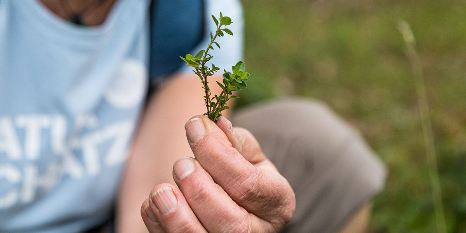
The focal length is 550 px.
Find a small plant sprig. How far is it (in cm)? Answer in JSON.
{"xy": [207, 70], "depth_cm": 31.1}
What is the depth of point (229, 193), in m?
0.327
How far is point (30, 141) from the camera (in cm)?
46.4
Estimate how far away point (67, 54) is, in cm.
46.3
